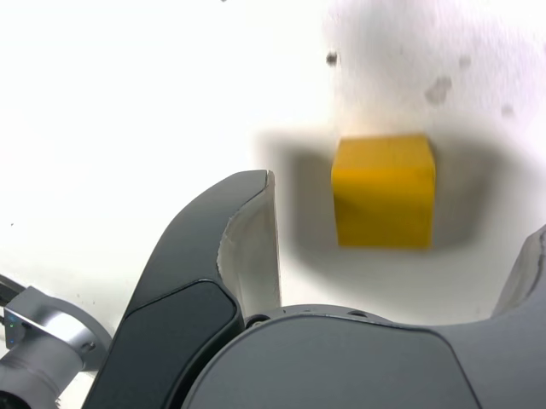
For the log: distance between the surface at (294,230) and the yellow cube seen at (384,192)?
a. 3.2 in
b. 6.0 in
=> a
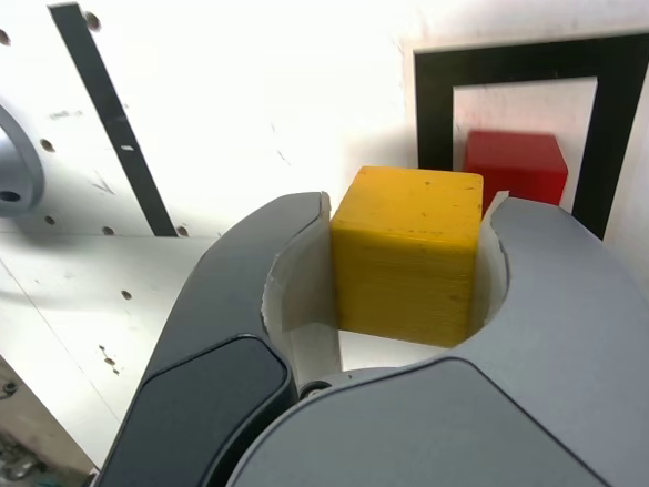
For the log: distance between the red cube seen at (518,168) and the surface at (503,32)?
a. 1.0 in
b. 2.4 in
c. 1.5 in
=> b
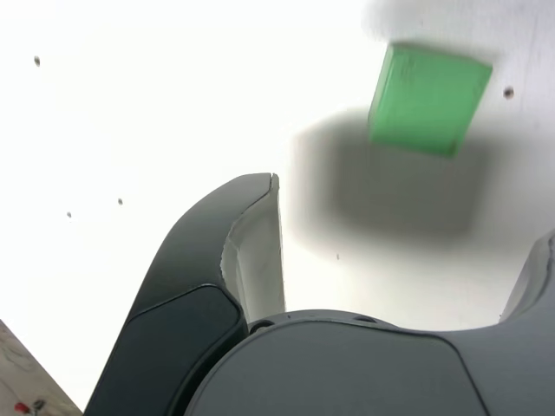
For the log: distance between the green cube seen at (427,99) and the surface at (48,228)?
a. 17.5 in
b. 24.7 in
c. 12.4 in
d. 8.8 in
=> c
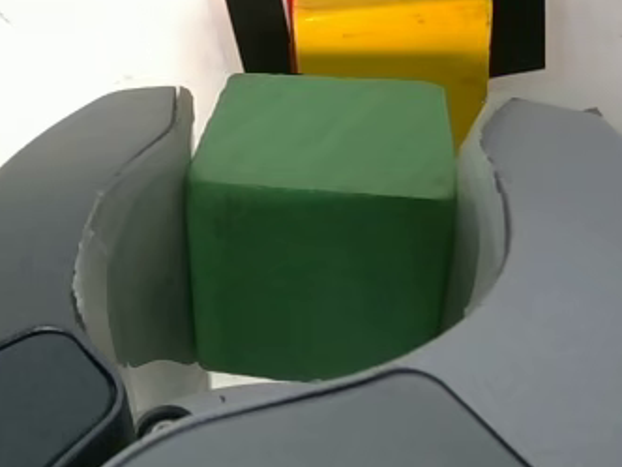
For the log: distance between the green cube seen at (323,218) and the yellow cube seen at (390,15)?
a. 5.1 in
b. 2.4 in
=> b
